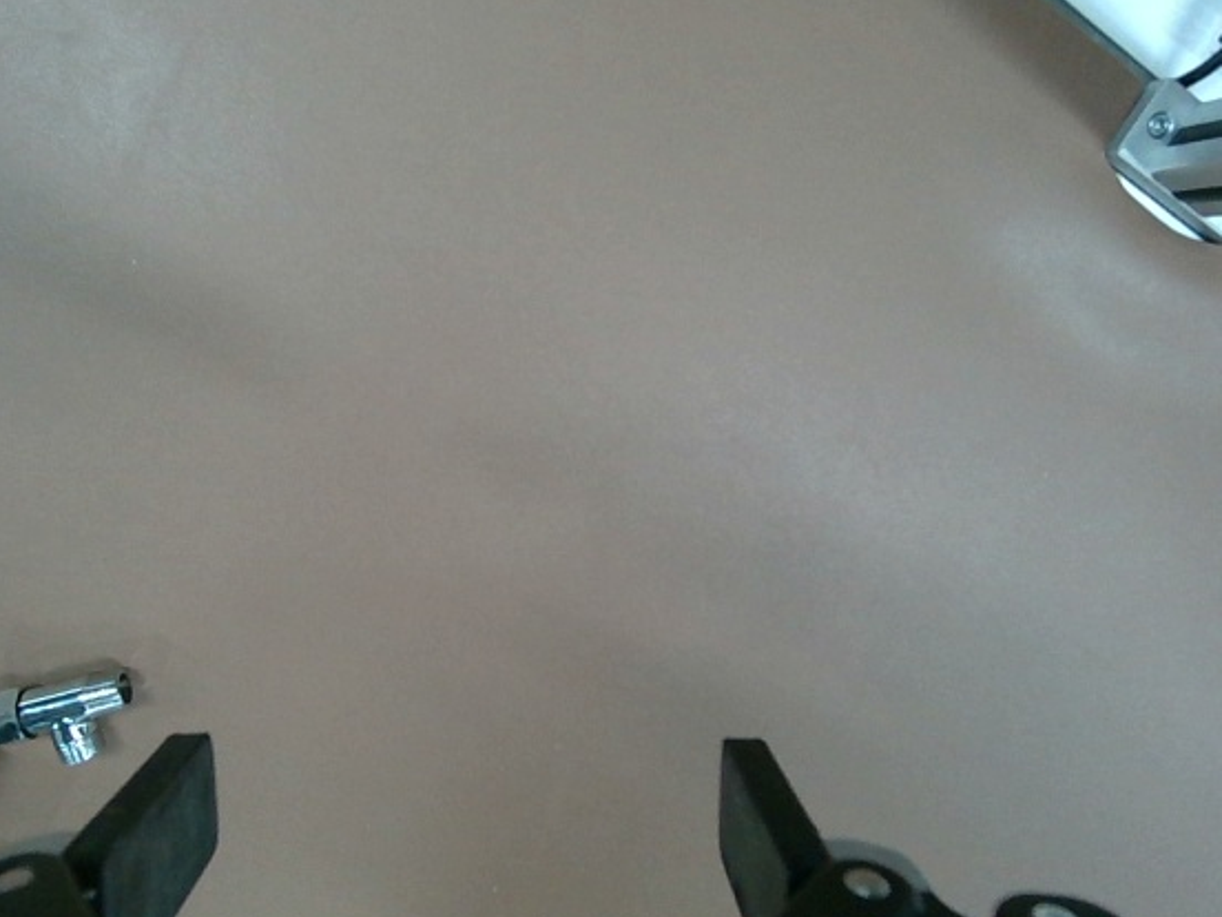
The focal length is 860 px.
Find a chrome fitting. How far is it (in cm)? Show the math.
Location: (63, 712)
Opposite edges: (55, 684), (70, 765)
Size in pixels = √((70 − 55)² + (765 − 684)²) = 82 px
True size ≈ 3.9 cm
Distance from the camera = focal length × true size / size in pixels = 860 × 3.9 / 82 = 40.9 cm
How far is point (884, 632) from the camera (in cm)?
44.0
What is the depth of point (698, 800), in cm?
45.0
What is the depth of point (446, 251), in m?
0.377
